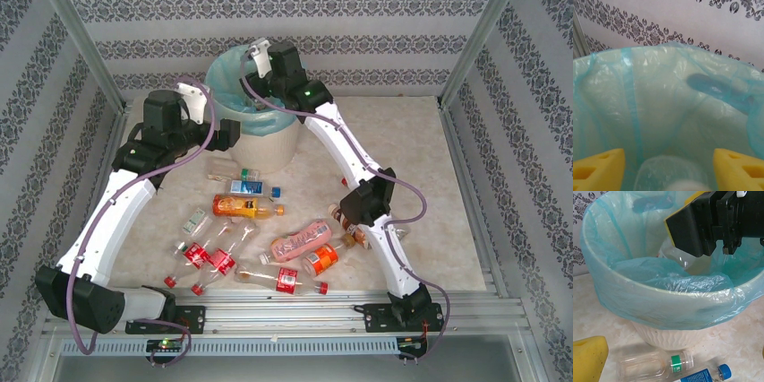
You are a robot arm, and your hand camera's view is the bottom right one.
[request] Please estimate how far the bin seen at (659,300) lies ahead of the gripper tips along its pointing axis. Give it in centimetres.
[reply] approximately 6.0 cm
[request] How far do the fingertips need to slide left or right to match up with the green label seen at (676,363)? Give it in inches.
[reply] 0.8 in left
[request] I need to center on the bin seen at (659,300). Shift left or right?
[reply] left
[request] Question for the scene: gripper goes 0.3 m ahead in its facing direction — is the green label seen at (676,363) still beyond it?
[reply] no
